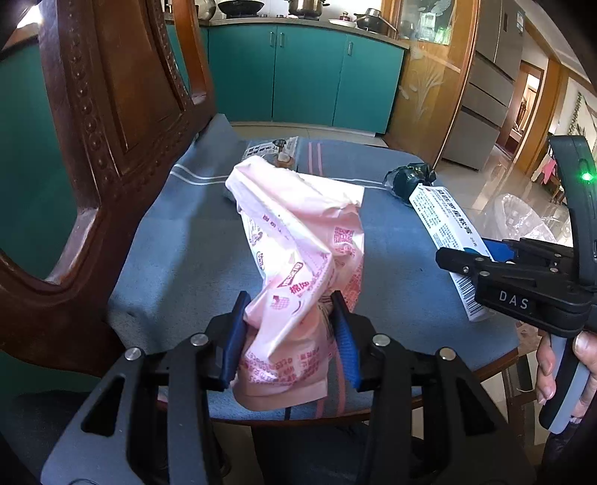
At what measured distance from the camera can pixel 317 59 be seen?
1.10 meters

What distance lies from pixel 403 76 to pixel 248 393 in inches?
70.36

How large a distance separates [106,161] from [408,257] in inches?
11.11

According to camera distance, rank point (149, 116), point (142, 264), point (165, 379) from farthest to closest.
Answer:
point (142, 264), point (149, 116), point (165, 379)

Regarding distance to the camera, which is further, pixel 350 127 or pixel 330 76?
pixel 350 127

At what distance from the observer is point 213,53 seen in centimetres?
101.1

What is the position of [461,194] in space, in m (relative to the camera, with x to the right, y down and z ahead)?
(1.152, -0.300, 1.190)

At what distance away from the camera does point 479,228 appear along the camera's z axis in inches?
38.80

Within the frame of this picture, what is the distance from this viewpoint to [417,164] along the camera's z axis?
268 millimetres

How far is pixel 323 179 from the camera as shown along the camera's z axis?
12.7 centimetres

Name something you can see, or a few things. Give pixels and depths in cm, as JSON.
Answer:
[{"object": "box", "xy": [446, 239], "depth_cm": 16.4}, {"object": "blue cushion", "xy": [179, 261], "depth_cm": 20.2}, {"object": "crumpled pink plastic bag", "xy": [302, 254], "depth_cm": 10.7}]

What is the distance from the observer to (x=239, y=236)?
0.749 feet

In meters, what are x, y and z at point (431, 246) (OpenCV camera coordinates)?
(0.166, 0.008, 0.231)

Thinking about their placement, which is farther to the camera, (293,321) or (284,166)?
(284,166)

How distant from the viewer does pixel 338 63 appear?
111.0 centimetres

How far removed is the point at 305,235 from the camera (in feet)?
0.35

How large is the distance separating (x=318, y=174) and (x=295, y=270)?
0.773 ft

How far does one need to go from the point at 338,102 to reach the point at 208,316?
5.190 feet
